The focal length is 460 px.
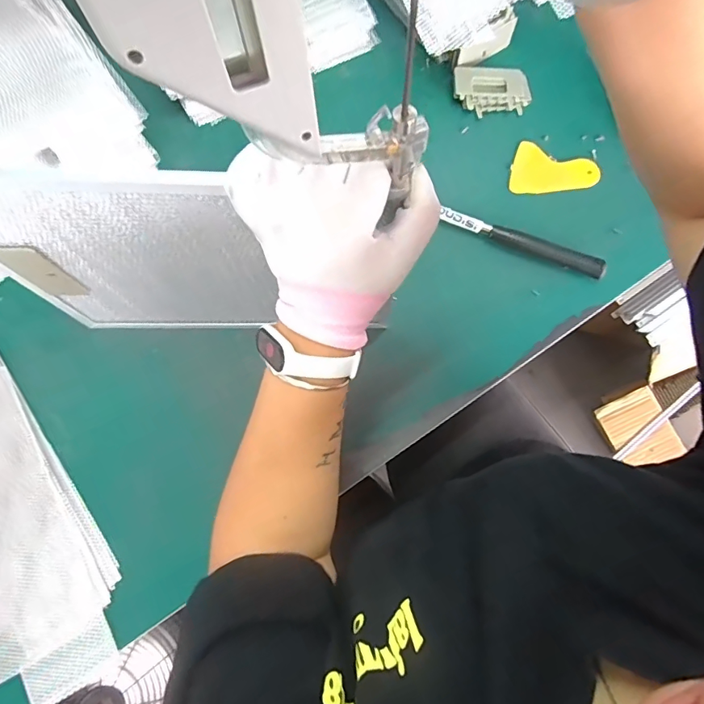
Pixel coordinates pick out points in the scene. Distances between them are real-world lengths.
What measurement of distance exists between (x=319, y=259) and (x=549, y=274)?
0.358 meters

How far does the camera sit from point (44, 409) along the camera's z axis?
50.1cm

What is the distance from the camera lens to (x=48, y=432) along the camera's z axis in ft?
1.622

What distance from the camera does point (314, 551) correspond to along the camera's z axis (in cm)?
35.2

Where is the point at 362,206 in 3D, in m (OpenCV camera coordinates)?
(0.006, -0.082, 0.259)

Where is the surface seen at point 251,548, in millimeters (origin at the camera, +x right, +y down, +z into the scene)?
(-74, 145, 339)

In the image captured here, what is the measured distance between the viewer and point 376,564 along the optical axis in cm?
30.6

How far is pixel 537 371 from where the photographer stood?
1249mm

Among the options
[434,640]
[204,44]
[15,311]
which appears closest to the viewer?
[204,44]

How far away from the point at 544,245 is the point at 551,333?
0.100m

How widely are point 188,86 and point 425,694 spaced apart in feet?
0.910

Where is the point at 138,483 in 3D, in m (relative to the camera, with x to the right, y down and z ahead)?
(-0.225, 0.138, 0.483)

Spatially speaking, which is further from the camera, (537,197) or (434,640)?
(537,197)

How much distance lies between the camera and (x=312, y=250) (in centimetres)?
26.9

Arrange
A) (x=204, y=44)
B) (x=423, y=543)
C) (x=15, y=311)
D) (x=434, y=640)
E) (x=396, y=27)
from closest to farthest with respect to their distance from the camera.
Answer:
(x=204, y=44) < (x=434, y=640) < (x=423, y=543) < (x=15, y=311) < (x=396, y=27)

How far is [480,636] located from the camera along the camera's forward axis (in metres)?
0.231

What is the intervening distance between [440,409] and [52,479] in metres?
0.421

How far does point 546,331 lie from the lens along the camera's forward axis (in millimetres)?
523

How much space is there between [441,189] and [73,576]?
0.608m

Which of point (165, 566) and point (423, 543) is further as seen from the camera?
point (165, 566)

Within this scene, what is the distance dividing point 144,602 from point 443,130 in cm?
63.3

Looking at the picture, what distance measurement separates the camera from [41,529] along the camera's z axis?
1.538ft

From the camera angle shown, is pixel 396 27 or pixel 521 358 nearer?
pixel 521 358
